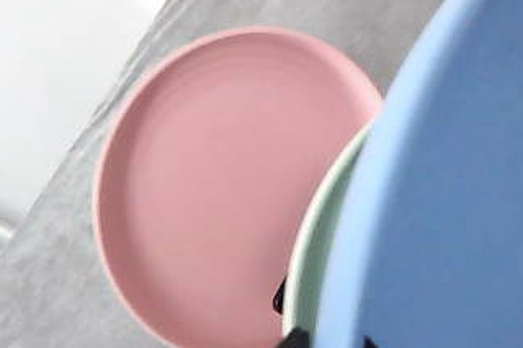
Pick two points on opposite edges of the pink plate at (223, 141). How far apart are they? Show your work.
True span ≈ 18.5 cm
Edges: (153, 331), (282, 30)
Span in the image = √((282 - 153)² + (331 - 30)²) = 327 px
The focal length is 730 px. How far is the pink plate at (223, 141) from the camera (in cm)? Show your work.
Distance from the camera = focal length · true span / span in the image = 730 · 18.5 / 327 = 41.3 cm
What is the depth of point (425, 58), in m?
0.096
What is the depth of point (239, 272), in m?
0.451
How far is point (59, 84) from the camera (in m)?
1.538
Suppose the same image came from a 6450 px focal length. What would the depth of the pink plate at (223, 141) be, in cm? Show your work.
Distance from the camera = focal length · true span / span in the image = 6450 · 18.5 / 327 = 364.9 cm
